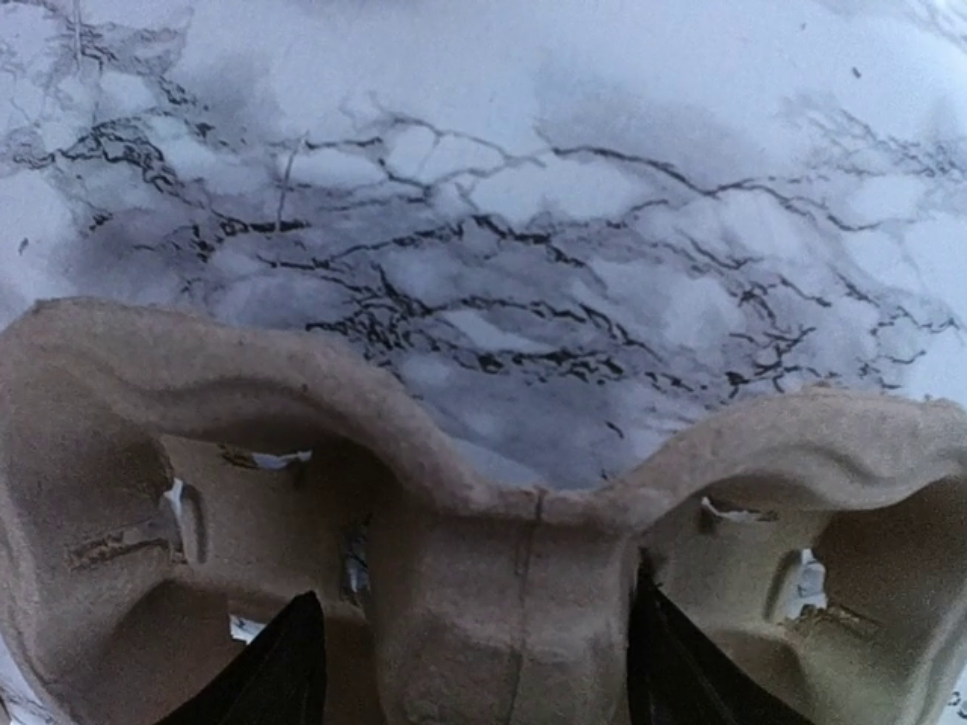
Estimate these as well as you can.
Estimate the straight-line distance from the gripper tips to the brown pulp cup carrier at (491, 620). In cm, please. 3 centimetres
